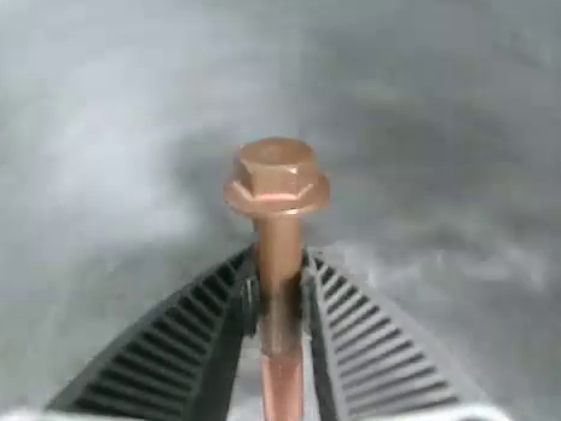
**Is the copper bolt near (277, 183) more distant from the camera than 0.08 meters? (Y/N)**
Y.

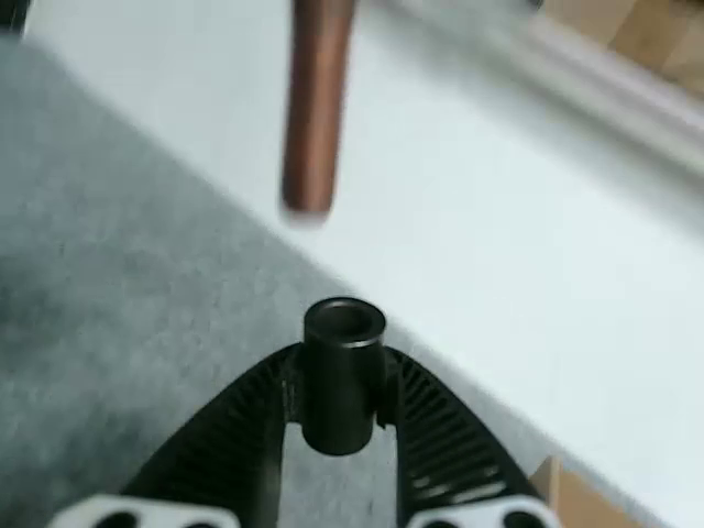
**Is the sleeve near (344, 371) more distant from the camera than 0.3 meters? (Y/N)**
N.

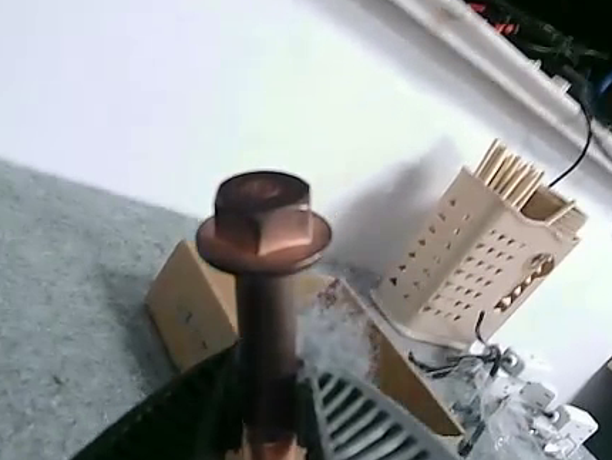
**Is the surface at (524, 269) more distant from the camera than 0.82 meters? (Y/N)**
N.

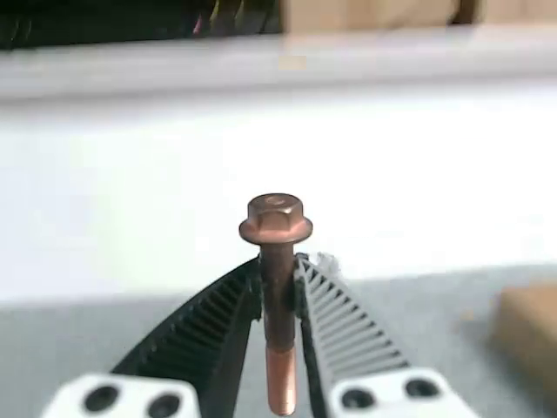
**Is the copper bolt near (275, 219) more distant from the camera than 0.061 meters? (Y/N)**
Y.

